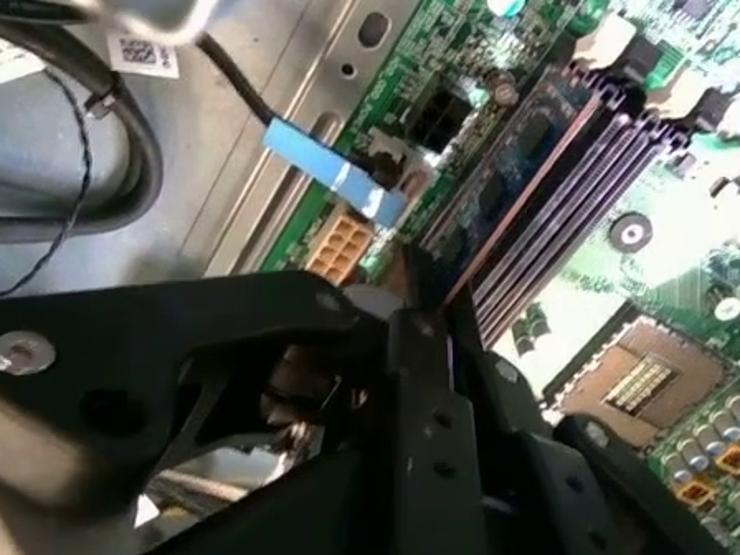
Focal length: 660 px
* **depth at point (x=256, y=529):** 6.8 cm.
* **distance from the long dark green ram stick at pixel (x=514, y=179) to point (x=60, y=460):** 11.0 cm.
* **the long dark green ram stick at pixel (x=514, y=179) distance from viewpoint:** 14.6 cm.
* **point (x=651, y=139) z-depth:** 13.3 cm.
* **nearer to lens (point (x=240, y=149) / point (x=60, y=460)):** Point (x=60, y=460).
* **point (x=268, y=552)-to-point (x=324, y=248) depth gap:** 9.6 cm.
* **point (x=440, y=545) range from camera:** 6.7 cm.
